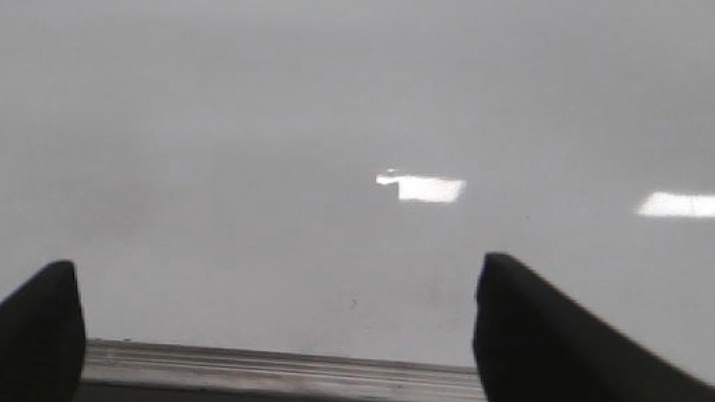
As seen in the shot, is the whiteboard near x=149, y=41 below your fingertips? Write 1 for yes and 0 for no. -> 0
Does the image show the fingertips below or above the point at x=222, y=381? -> above
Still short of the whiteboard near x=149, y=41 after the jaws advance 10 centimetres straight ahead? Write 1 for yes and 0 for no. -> 1
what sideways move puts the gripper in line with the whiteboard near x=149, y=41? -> 0.060 metres left
